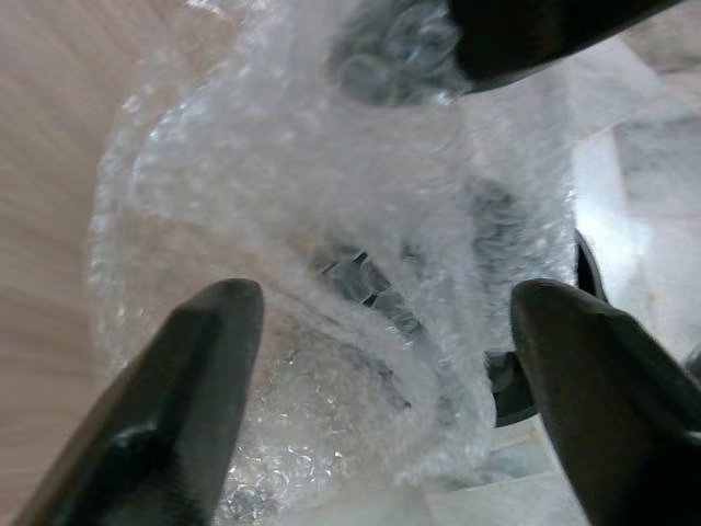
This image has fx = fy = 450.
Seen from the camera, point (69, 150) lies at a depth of 26.1 cm.
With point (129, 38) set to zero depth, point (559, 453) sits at -17.6 cm.
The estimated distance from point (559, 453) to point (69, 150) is 29.1 cm.
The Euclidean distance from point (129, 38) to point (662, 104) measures 94.9 cm.
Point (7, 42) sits 21.5 cm from the camera.
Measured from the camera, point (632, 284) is 73.7 cm away.
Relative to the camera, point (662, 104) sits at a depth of 85.2 cm.
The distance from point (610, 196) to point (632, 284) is 17.0 cm.
